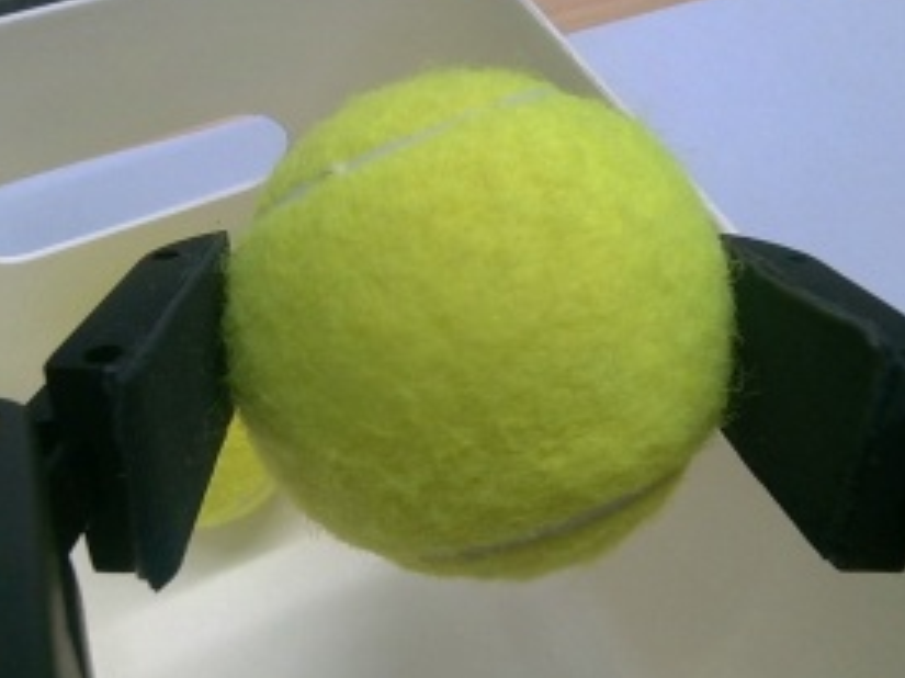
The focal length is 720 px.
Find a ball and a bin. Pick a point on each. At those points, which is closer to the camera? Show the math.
Ball: pixel (475, 320), depth ≈ 8.3 cm
Bin: pixel (60, 100), depth ≈ 15.1 cm
Compare the depths: 8.3 < 15.1
Answer: ball
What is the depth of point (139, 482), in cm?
7.9
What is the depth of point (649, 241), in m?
0.087
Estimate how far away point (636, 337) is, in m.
0.086
